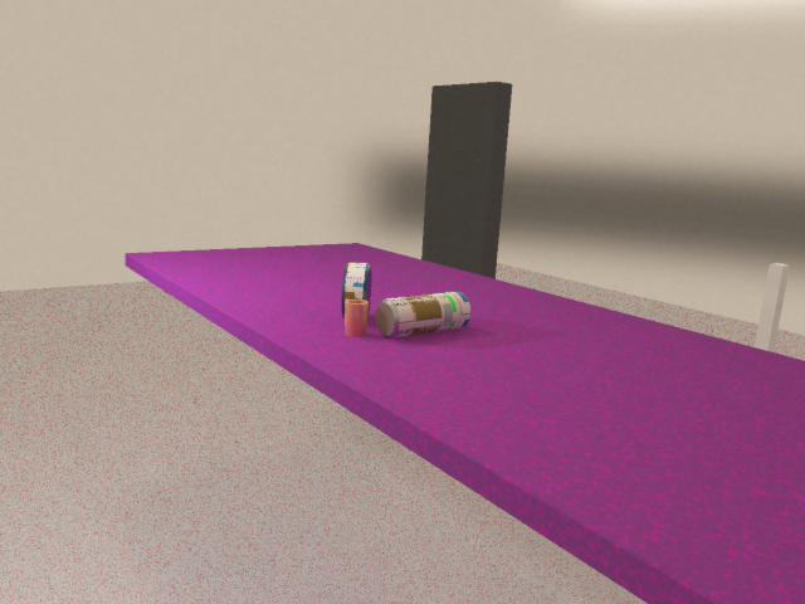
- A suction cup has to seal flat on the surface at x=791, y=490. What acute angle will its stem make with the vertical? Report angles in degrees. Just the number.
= 0
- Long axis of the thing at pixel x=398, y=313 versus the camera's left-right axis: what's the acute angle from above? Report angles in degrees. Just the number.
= 36
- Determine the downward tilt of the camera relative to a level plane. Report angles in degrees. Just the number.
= 13
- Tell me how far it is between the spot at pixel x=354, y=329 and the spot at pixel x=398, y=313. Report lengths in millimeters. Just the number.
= 66
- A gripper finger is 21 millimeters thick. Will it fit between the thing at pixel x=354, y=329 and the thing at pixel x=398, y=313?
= No.
